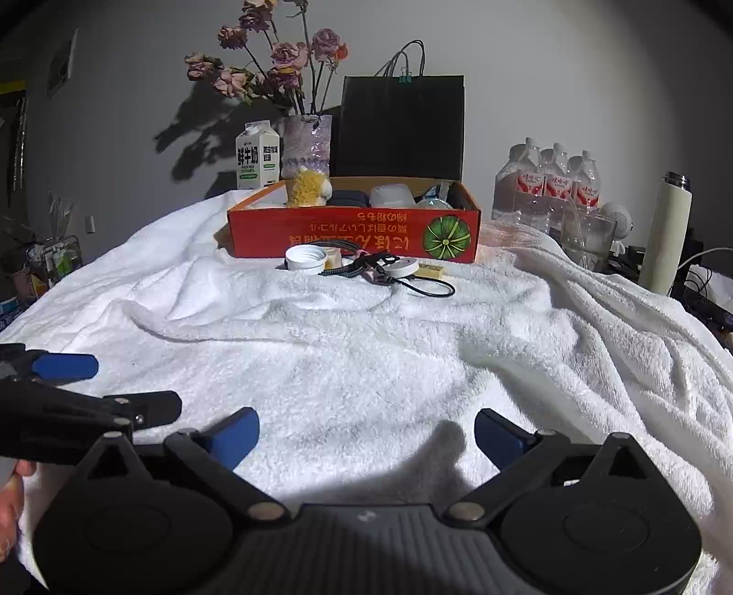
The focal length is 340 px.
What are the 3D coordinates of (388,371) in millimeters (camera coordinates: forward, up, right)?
(207, -45, 13)

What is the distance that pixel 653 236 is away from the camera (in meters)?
0.38

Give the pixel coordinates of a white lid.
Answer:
[306,258]

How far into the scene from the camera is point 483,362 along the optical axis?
0.21 metres

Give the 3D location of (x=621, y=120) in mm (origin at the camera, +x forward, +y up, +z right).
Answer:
(508, 401, 541)

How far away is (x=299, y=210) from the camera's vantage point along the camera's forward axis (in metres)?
0.41

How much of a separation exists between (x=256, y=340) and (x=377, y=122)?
0.55 meters

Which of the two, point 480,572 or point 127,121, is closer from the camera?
point 480,572

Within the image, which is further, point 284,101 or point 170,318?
point 284,101

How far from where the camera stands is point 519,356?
0.19 meters

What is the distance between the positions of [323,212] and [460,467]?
33.4 centimetres

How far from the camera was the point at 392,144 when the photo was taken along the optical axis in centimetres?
62.3

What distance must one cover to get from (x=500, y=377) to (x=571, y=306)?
0.14 m

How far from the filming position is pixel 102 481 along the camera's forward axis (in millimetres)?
49

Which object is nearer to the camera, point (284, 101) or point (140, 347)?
point (140, 347)

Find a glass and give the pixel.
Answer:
(587, 238)

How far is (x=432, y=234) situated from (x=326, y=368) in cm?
24.7

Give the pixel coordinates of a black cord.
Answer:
(426,288)

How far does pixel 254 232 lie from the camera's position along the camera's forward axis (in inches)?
16.84

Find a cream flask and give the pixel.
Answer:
(663, 233)

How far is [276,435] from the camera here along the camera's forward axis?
0.15m

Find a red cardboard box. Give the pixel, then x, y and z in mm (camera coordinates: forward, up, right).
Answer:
(353, 231), at (410, 80, -16)

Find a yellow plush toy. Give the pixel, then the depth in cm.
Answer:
(307,187), 44.2 cm
